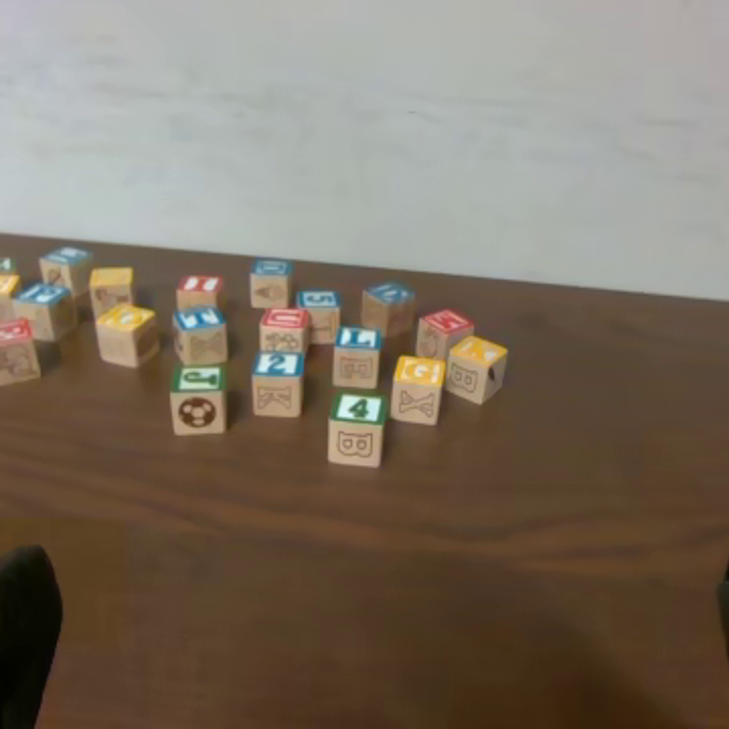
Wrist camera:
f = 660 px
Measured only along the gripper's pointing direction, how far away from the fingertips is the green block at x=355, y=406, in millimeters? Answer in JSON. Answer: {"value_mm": 260}
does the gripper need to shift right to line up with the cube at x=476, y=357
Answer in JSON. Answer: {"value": true}
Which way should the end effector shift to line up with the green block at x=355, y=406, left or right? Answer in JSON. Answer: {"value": "left"}
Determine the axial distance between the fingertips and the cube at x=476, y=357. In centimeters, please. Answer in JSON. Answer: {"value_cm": 32.2}
